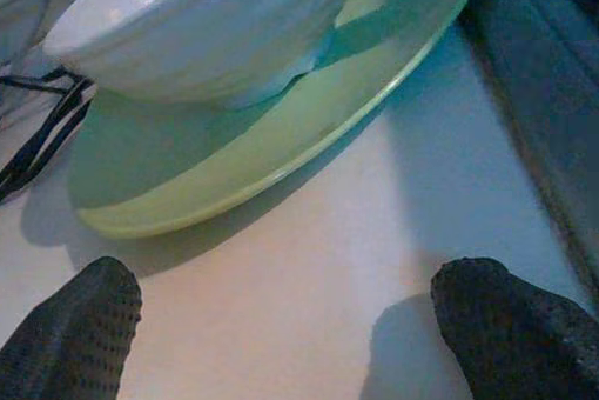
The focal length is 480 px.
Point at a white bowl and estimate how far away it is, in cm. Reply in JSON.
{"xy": [216, 34], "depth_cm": 14.7}
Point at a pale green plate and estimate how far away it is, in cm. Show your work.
Location: (156, 170)
Edge pixels: (71, 194), (458, 12)
Size in pixels = sqrt((458 - 71)^2 + (194 - 12)^2) = 428 px
True size: about 17.7 cm
Distance = focal length * true size / size in pixels = 480 * 17.7 / 428 = 19.9 cm
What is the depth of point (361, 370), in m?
0.107
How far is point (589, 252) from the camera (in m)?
0.097
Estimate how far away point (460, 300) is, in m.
0.086
